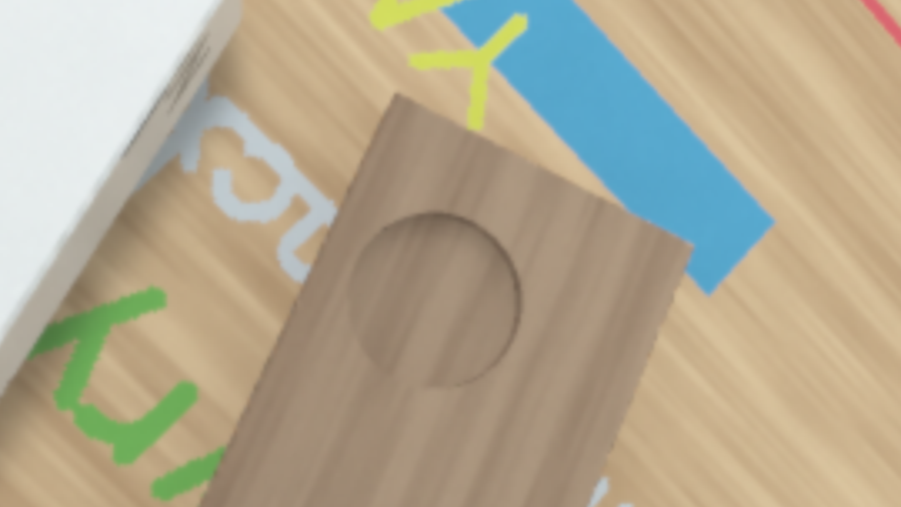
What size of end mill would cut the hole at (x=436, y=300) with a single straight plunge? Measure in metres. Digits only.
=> 0.029
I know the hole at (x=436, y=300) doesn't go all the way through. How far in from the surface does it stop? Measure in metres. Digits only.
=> 0.004
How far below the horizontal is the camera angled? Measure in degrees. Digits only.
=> 76
